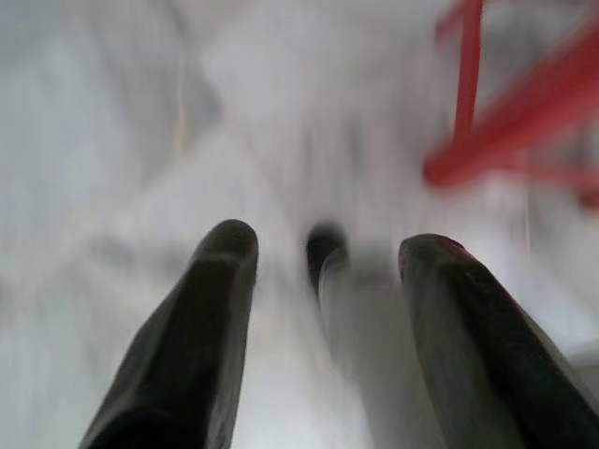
Can you tell me whether pixel 52,346 or pixel 577,109 is closer to the camera?
Answer:
Pixel 577,109.
Pixel 235,113 and pixel 499,290: which of them is farther from the lens?
Answer:
Pixel 235,113.
So how far away from us is pixel 231,110 in this picture in cm?
Answer:
About 66.3 centimeters.
Need depth of pixel 257,166 from the camera. Report lengths in cm.
Answer:
About 65.3 centimeters.
